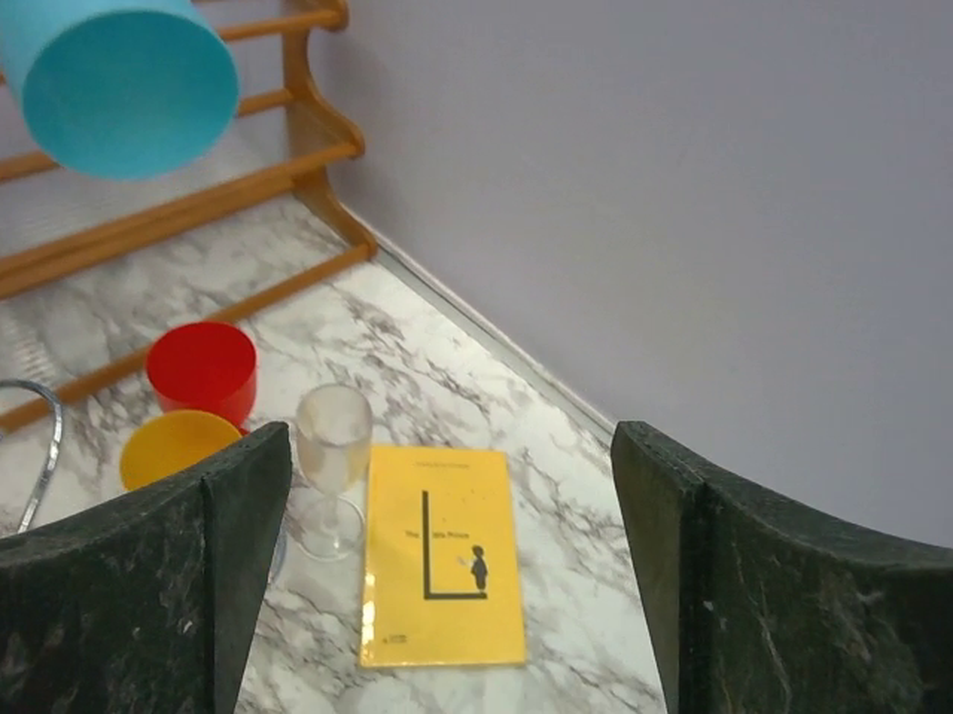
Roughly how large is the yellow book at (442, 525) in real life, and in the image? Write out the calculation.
Actual span ≈ 21.2 cm
Endpoints: (442, 448), (442, 664)
Span in pixels = 664 - 448 = 216 px
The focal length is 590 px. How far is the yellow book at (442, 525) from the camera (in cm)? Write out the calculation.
Distance = focal length · actual span / span in pixels = 590 · 21.2 / 216 = 57.9 cm
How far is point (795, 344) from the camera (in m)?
0.534
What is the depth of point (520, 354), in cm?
76.9
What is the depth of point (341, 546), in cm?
56.5
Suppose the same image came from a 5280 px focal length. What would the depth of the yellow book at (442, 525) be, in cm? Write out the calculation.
Distance = focal length · actual span / span in pixels = 5280 · 21.2 / 216 = 518.2 cm
